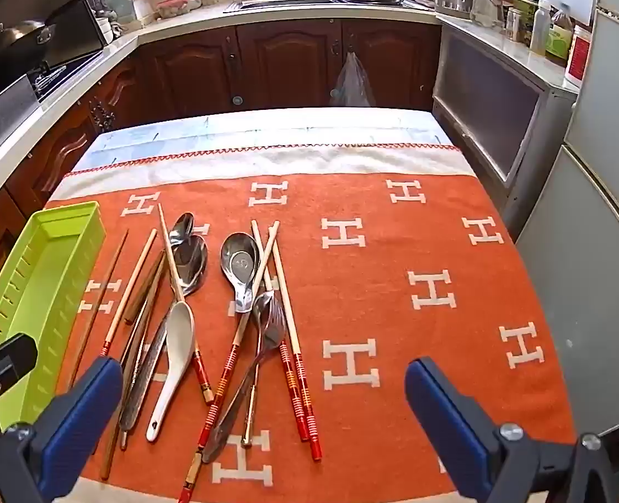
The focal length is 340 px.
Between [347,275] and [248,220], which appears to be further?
[248,220]

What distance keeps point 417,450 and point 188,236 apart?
315 millimetres

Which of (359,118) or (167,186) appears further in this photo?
(359,118)

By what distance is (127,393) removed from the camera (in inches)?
9.54

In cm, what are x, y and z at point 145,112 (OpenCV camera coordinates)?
(-56.8, -50.5, 102.8)

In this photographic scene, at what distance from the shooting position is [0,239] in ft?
1.301

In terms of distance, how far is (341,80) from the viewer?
112.2 cm

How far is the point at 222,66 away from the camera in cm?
104.9

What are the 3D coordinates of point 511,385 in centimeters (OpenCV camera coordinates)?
(18.8, 11.7, 25.0)

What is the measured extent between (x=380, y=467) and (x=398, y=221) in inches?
10.35

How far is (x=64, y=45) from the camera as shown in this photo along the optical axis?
760mm

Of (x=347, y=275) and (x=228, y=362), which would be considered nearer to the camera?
(x=228, y=362)

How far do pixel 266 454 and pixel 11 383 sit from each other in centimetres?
18.7

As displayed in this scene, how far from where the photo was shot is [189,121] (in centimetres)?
57.2

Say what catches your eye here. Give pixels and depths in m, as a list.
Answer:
- white ceramic spoon (177,339): 0.277 m
- lime green utensil tray (41,289): 0.315 m
- fork (271,316): 0.292 m

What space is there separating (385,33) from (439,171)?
2.836 feet

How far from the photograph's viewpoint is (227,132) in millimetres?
533

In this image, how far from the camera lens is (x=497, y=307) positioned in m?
0.305
